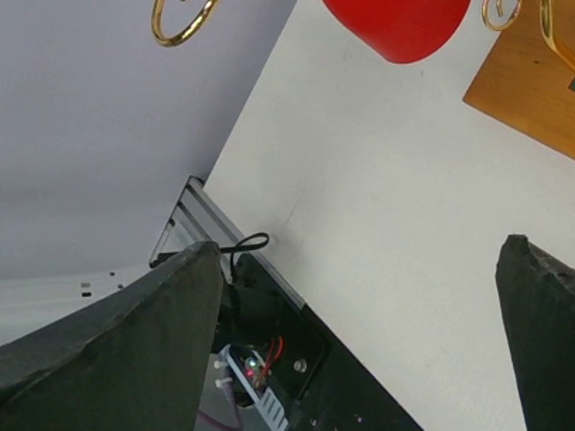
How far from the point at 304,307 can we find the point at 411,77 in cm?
27.1

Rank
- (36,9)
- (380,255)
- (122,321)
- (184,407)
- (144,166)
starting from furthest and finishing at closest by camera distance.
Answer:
(144,166)
(36,9)
(380,255)
(184,407)
(122,321)

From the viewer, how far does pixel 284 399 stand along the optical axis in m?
0.65

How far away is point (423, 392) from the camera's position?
0.52 metres

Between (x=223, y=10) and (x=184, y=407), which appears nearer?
(x=184, y=407)

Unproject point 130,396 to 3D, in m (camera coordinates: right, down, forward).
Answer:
(-0.023, 0.027, 0.097)

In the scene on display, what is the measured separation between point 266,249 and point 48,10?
0.38 m

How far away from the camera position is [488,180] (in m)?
0.52

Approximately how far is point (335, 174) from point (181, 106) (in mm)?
298

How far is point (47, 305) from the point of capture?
1.917ft

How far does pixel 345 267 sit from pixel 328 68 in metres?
0.26

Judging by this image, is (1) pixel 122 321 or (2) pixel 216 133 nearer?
(1) pixel 122 321

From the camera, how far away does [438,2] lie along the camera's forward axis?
34.9 centimetres

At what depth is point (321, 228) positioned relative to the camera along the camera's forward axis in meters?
0.68

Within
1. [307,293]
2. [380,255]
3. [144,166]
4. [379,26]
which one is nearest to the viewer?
[379,26]

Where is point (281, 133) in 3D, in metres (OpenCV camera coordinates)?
(-0.006, -0.105, 0.784)

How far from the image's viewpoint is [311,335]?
640 mm

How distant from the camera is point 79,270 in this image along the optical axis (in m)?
0.94

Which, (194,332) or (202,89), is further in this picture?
(202,89)

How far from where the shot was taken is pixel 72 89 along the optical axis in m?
0.80

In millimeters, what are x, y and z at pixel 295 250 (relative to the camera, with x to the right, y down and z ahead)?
(12, 39, 702)

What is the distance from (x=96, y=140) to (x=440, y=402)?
572mm

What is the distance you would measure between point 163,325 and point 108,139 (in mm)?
784
